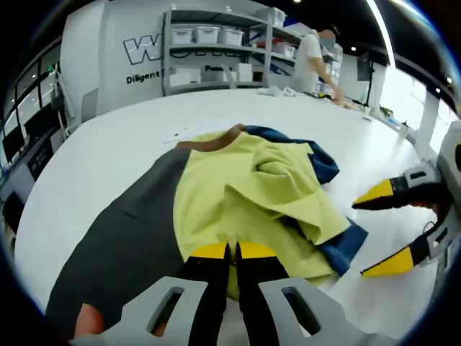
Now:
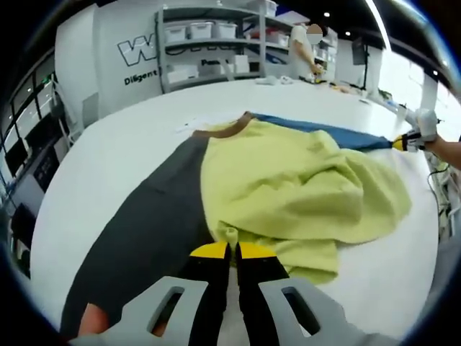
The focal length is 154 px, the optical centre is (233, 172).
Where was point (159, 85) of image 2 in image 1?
[160, 87]
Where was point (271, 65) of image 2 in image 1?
[274, 76]
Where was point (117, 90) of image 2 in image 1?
[119, 88]
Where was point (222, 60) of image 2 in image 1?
[225, 67]
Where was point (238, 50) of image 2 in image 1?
[243, 58]
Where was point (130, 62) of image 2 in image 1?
[134, 61]
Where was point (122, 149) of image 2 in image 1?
[105, 156]
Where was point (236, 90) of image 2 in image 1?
[237, 99]
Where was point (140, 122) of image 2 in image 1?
[130, 126]
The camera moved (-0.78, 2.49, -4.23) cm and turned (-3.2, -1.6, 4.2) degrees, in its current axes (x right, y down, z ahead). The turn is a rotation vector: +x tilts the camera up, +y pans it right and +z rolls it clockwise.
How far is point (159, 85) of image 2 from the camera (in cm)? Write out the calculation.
Same point in image 1: (160, 87)
Lens distortion: too large to triangulate
Depth ~ 190.2 cm
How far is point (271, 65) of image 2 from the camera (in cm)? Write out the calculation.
Same point in image 1: (274, 76)
Lens distortion: too large to triangulate
Depth ~ 103.5 cm
